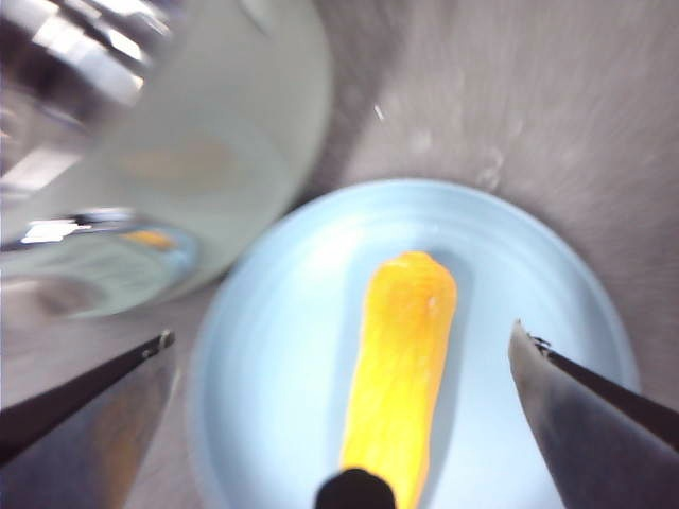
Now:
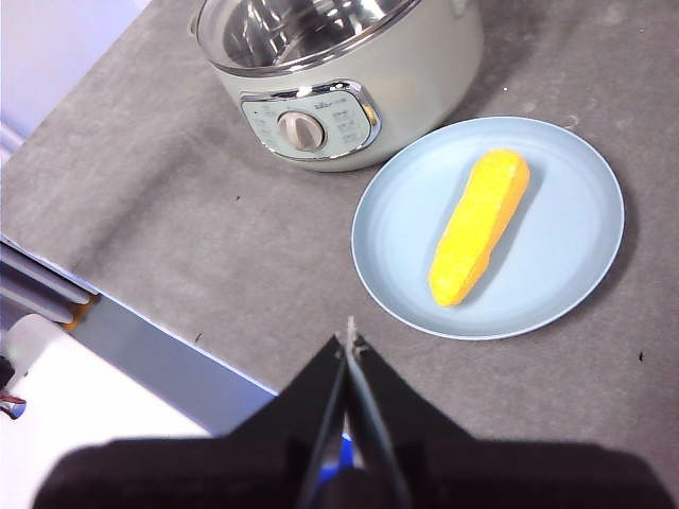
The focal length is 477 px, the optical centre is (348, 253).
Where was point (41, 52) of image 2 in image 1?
out of view
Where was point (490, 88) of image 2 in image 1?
[357, 115]
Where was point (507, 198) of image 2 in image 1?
[434, 353]
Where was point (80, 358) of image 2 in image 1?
out of view
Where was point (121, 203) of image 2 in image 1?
out of view
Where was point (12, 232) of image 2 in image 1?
out of view
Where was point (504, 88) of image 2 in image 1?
[378, 112]
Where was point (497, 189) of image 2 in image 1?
[414, 343]
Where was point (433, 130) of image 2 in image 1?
[291, 211]
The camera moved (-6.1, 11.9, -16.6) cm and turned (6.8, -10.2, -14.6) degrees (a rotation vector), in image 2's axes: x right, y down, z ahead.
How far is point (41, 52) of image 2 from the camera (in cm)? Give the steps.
Same point in image 1: out of view, so can't triangulate
Depth by eye: about 127.1 cm
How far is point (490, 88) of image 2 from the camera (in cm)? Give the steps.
Same point in image 1: (357, 115)
Lens distortion: small
Without the rotation = (357, 115) rotated by (-6.8, 10.2, 14.6) degrees = (469, 189)
Disparity in y = 189 - 88 = 101 px
Pixels from centre = 189 - 253 = -64 px
Depth = (focal length * move down - pixels from centre * move ahead) / disparity = (477 * 11.9 - (-64) * (-16.6)) / 101 = (5676.3 - 1062.4) / 101 = 4613.9 / 101 = 45.7 cm
